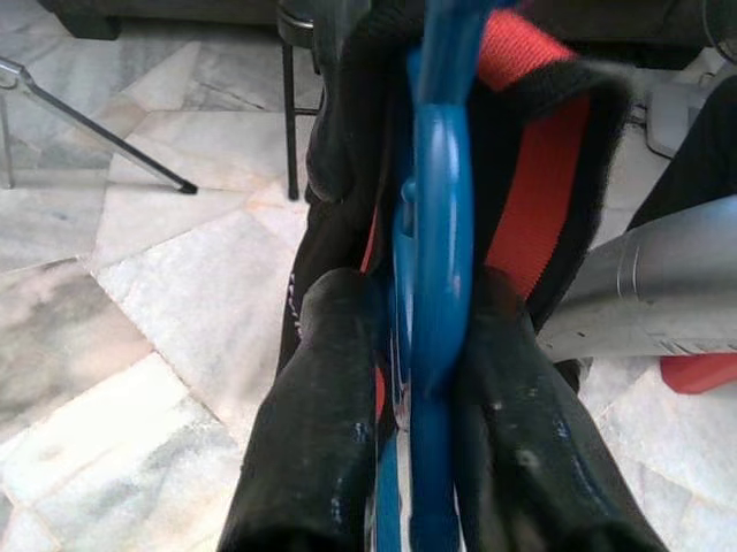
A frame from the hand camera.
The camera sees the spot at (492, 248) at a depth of 0.091 m.
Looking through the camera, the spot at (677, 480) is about 0.745 m away.
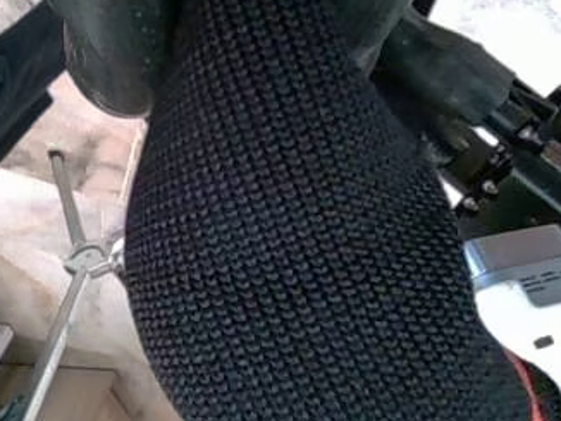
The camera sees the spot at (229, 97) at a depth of 0.058 m.
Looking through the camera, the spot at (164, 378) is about 0.065 m away.
